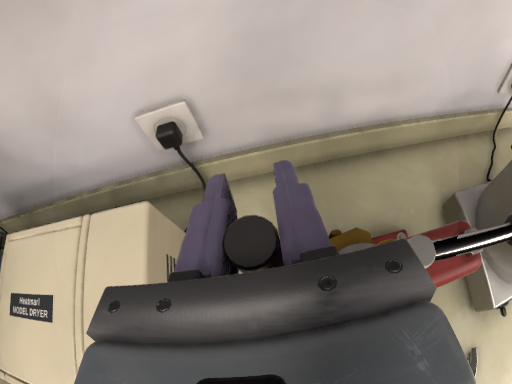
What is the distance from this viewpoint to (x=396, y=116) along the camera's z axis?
41.9cm

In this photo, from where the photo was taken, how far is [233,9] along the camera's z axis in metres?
0.23

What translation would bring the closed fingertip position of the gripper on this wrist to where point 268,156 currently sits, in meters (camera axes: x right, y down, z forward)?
(0.023, -0.061, 0.303)

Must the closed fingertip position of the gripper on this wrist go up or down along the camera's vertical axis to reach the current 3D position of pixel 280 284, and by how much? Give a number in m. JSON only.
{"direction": "down", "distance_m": 0.025}

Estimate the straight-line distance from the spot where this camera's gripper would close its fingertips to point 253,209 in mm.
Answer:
321

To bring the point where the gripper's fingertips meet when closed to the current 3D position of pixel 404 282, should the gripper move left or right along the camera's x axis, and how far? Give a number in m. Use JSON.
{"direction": "right", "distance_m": 0.036}

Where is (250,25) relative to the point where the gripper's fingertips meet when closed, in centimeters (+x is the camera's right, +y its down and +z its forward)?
(-0.5, -18.9, 10.1)

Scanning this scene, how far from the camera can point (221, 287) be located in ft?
0.21

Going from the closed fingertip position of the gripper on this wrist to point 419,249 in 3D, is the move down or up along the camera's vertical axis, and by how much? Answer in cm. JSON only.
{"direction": "down", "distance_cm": 3.8}

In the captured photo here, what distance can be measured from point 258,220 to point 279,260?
20 millimetres

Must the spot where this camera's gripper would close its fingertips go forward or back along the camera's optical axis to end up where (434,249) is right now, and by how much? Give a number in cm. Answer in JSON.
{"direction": "back", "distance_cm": 2.2}

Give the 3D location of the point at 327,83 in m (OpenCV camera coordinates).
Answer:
(0.104, -0.158, 0.344)

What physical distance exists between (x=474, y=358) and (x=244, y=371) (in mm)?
490

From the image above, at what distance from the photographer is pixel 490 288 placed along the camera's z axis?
0.26 m

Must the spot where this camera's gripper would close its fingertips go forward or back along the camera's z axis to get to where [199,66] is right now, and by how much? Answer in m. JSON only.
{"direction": "forward", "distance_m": 0.141}

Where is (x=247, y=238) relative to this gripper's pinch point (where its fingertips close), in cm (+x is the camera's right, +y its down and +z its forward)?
(-0.2, 2.0, -5.9)

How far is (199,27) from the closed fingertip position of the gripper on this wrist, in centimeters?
21.6

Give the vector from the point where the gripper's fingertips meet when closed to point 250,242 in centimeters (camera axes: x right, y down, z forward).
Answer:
(-0.1, 2.1, -6.0)

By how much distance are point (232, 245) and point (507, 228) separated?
0.19m

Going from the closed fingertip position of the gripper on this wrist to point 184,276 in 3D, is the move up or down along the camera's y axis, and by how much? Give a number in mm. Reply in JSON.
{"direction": "down", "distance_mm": 31}
